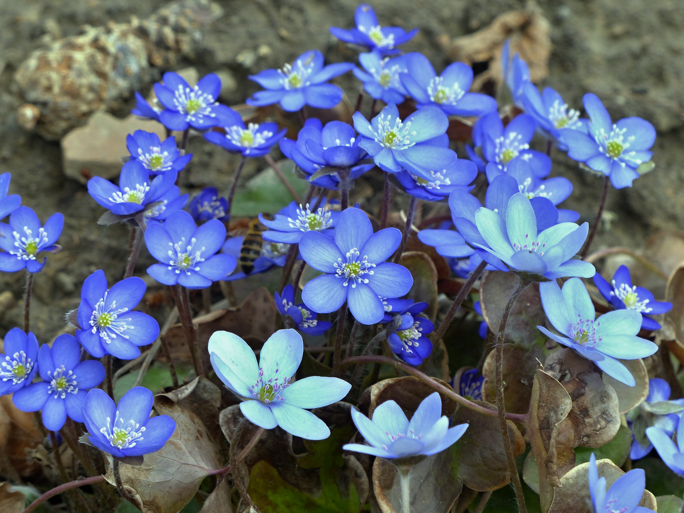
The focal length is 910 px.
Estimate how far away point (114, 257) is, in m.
0.278
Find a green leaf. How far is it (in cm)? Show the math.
Pixel: (609, 449)
Opposite edges: (575, 460), (631, 441)
Span in pixels = √((631 − 575)² + (460 − 441)²) = 59 px
Actual span ≈ 1.4 cm
Distance from the camera = focal length × actual span / span in pixels = 910 × 1.4 / 59 = 21.6 cm
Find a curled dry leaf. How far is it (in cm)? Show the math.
Pixel: (230, 321)
Opposite edges: (160, 357), (275, 308)
Span in pixels = √((275 − 160)² + (357 − 308)²) = 125 px
Actual span ≈ 3.2 cm
Distance from the camera = focal length × actual span / span in pixels = 910 × 3.2 / 125 = 23.3 cm
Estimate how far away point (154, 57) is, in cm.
30.8
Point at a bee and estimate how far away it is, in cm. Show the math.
Pixel: (251, 245)
Opposite edges: (245, 273), (258, 217)
Span in pixels = √((258 − 245)² + (273 − 217)²) = 57 px
Actual span ≈ 1.5 cm
Distance from the camera = focal length × actual span / span in pixels = 910 × 1.5 / 57 = 23.9 cm
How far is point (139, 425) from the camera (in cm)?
18.6
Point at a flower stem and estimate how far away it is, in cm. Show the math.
Pixel: (430, 383)
Opposite edges: (345, 358), (523, 421)
Span in pixels = √((523 − 345)² + (421 − 358)²) = 189 px
Actual span ≈ 4.0 cm
Distance from the camera = focal length × actual span / span in pixels = 910 × 4.0 / 189 = 19.3 cm
